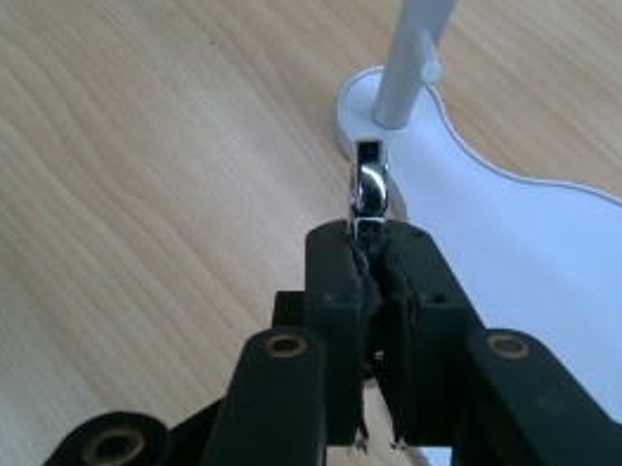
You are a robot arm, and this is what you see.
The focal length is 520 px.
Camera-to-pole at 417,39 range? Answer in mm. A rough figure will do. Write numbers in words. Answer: two hundred one millimetres
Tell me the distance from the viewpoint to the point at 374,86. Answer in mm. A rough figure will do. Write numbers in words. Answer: two hundred eighty millimetres
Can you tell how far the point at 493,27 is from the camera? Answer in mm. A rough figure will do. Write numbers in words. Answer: three hundred fifteen millimetres
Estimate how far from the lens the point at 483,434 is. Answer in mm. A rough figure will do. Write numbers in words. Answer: sixty-nine millimetres
